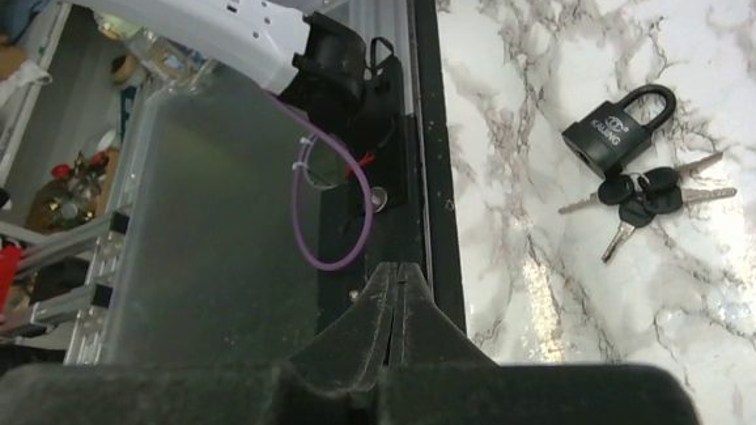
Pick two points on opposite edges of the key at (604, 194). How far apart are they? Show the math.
Physical size ≈ 5.2 cm
Edge pixels: (573, 211), (632, 181)
Apparent size = √((632 - 573)² + (211 - 181)²) = 66 px
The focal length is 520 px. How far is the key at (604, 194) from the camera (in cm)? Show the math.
Depth = focal length · physical size / apparent size = 520 · 5.2 / 66 = 41.0 cm
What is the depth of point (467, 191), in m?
0.492
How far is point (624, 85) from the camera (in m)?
0.451
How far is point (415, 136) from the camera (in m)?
0.557
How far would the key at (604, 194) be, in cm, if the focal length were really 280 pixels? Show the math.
Depth = focal length · physical size / apparent size = 280 · 5.2 / 66 = 22.1 cm
